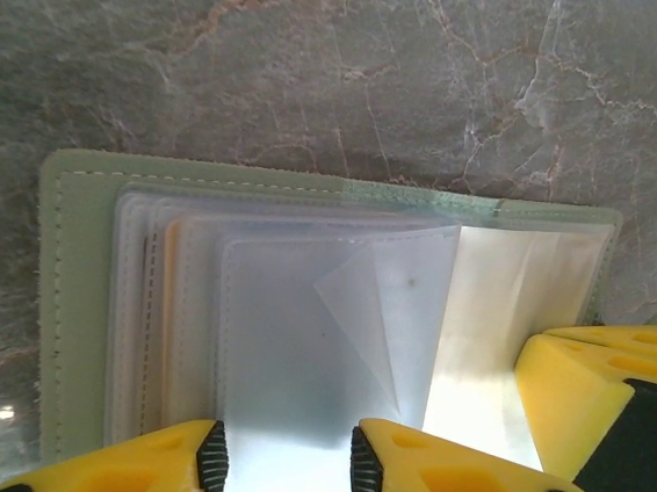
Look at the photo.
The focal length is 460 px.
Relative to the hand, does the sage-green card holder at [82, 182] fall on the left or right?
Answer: left
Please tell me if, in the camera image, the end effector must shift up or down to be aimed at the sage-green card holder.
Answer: up
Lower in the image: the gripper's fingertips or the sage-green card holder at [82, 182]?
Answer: the gripper's fingertips
